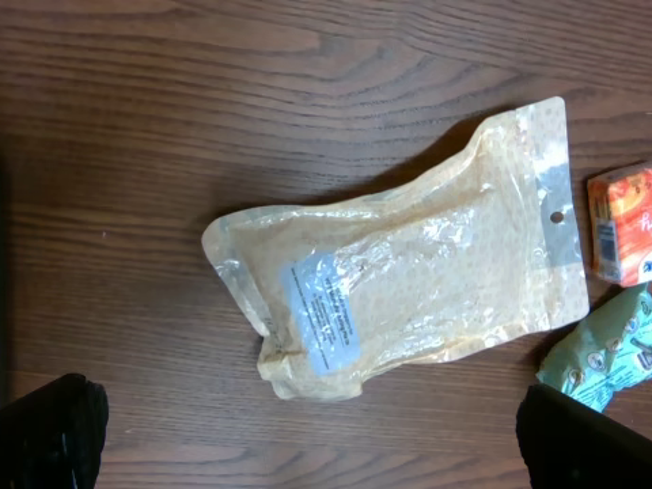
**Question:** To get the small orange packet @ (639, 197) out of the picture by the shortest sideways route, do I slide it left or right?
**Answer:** Right.

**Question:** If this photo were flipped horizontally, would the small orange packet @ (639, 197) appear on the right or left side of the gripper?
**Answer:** Left.

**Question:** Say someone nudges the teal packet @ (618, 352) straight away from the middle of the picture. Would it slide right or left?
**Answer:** Right.

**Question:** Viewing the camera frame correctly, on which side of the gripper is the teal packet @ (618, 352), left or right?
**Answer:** Right.

